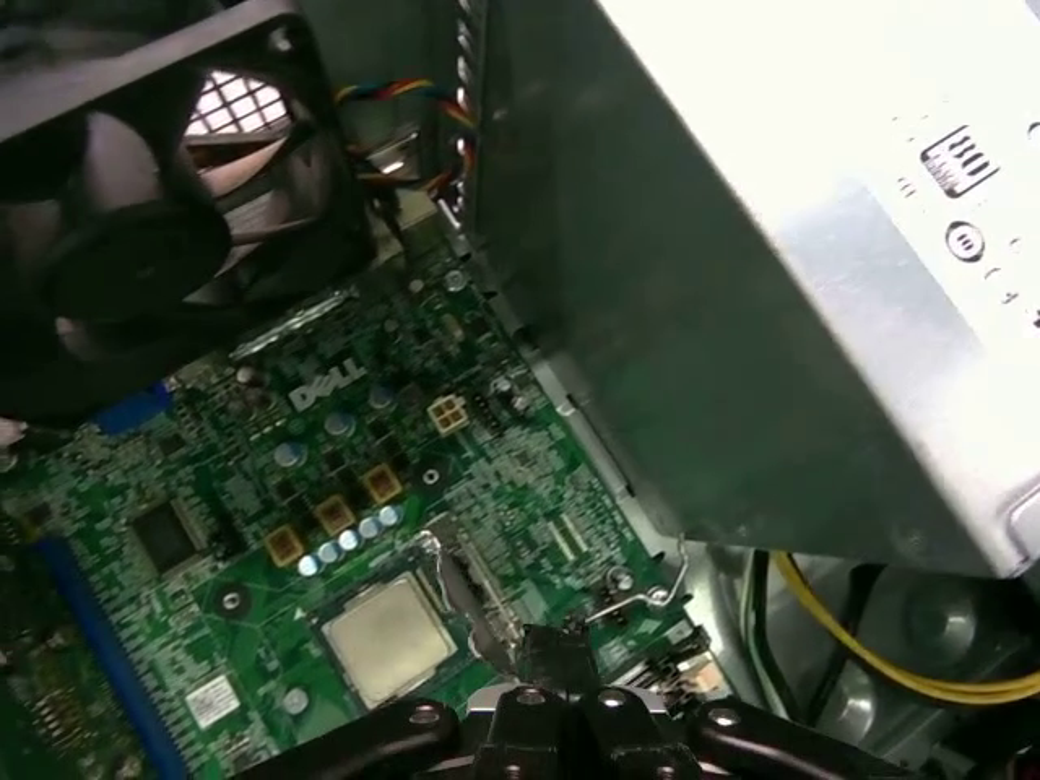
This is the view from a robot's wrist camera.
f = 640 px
Exchanging the cpu at pixel <385, 637> with the black fan at pixel <148, 213>, does the cpu at pixel <385, 637> travel toward the image's left or right side?
=> Left.
In Hebrew reading order, which of the cpu at pixel <385, 637> or the black fan at pixel <148, 213> would be read first?
=> The cpu.
Considering only the black fan at pixel <148, 213> and the cpu at pixel <385, 637>, is the black fan at pixel <148, 213> in the foreground or the background?
=> The foreground.
If the robot collected items in top-down order as shown in the photo, which of the cpu at pixel <385, 637> or the black fan at pixel <148, 213> would be collected later?
=> The cpu.
Would the test x < width / 2 evaluate to true for the large grey power supply box at pixel <780, 324>?
=> No.
